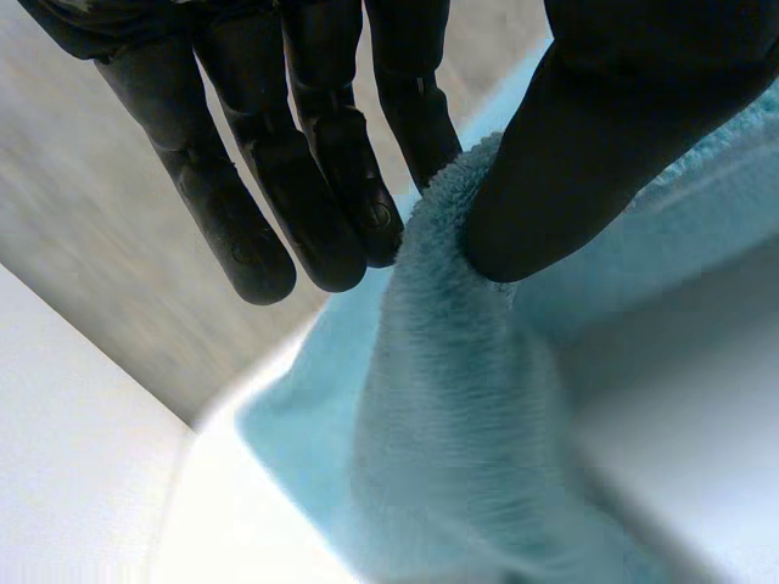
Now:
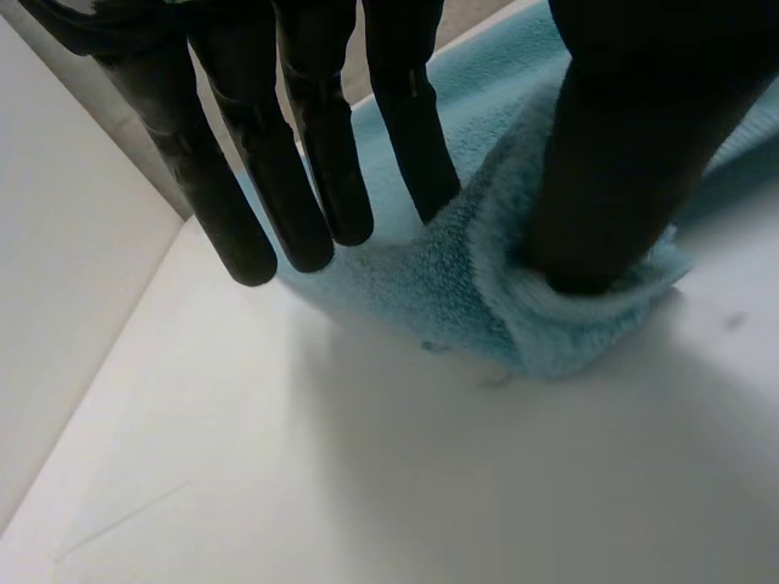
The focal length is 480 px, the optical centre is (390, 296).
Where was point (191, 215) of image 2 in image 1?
[197, 421]
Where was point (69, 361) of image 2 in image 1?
out of view
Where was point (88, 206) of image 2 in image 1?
[97, 453]
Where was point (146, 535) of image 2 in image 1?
out of view
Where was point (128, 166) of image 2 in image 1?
[131, 385]
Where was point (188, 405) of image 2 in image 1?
out of view
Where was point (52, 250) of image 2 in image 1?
[66, 527]
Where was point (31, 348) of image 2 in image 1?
out of view
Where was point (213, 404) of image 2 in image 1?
out of view
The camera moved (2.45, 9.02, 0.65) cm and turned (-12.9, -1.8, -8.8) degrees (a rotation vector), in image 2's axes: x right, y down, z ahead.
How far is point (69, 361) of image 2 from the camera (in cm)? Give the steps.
In image 1: out of view, so can't triangulate
Estimated depth ≈ 33.9 cm
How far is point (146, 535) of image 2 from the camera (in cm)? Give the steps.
In image 1: out of view, so can't triangulate
Estimated depth ≈ 17.0 cm
